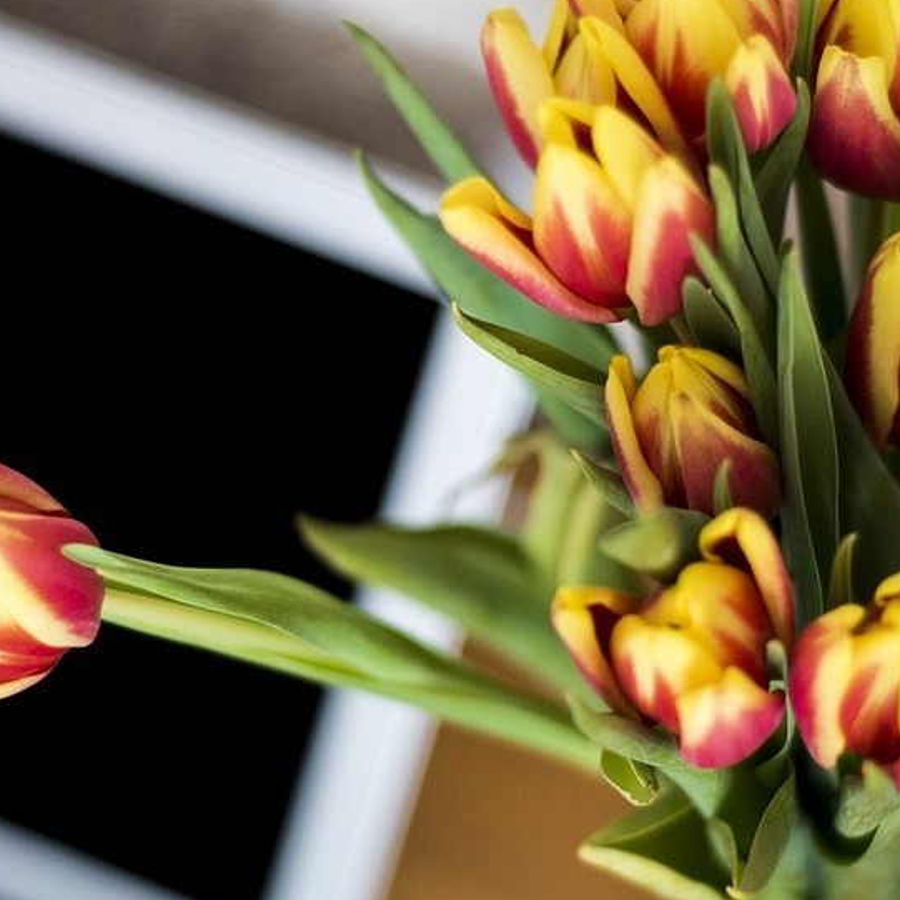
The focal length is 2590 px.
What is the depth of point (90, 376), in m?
0.820
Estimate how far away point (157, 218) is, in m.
0.797
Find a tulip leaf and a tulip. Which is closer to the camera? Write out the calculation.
Tulip leaf: at (323, 644), depth ≈ 57.4 cm
Tulip: at (662, 27), depth ≈ 50.7 cm
Depths: 50.7 < 57.4
Closer: tulip
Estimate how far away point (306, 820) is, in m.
0.809
